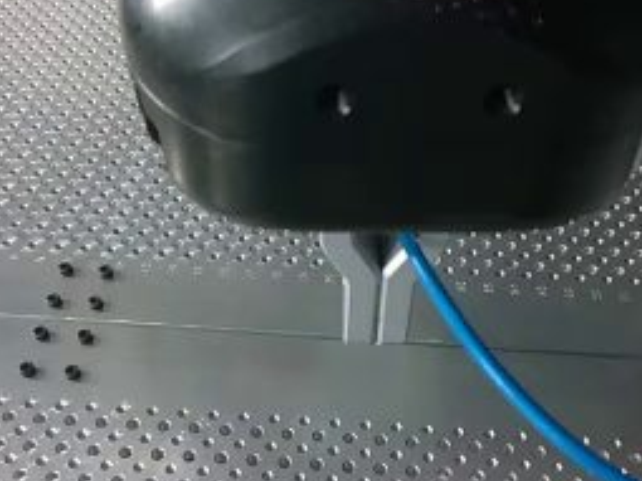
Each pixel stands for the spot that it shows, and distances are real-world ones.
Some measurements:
Q: Checking: how far is pixel (527, 293) from pixel (137, 134)?
A: About 36.3 cm.
Q: How long would a straight line from pixel (56, 152) to pixel (137, 162) be?
A: About 7.2 cm.
Q: If I'm looking through this camera, how far away is pixel (107, 343)?
A: About 52.9 cm.
Q: closer to camera: pixel (527, 293) or pixel (137, 162)?
A: Pixel (527, 293).
Q: quick q: pixel (137, 134) under 40 cm from the cam? True or false?
A: False.
Q: Need depth of pixel (64, 159) from the camera.
A: About 66.2 cm.
Q: how far between pixel (107, 343) and pixel (64, 159)
A: About 20.5 cm.
Q: Identify the one closer to the camera: pixel (56, 152) or pixel (275, 343).
A: Pixel (275, 343).
